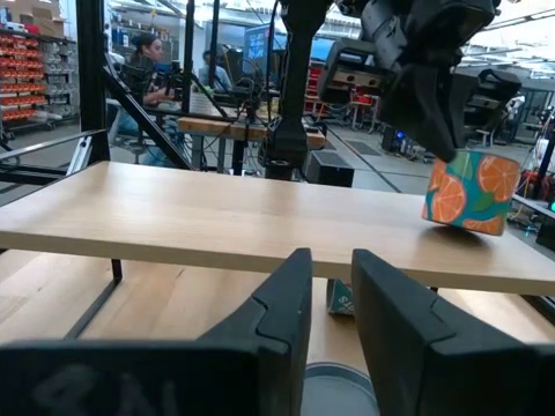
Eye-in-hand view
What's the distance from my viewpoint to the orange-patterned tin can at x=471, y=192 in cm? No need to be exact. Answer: 28
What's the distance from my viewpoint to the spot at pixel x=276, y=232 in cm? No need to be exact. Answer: 28
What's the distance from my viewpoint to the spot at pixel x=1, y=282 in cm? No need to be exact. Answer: 42
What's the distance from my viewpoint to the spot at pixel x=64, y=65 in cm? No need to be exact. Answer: 451
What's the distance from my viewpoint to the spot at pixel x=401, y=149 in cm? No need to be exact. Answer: 621
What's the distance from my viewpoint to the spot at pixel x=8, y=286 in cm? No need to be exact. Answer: 42
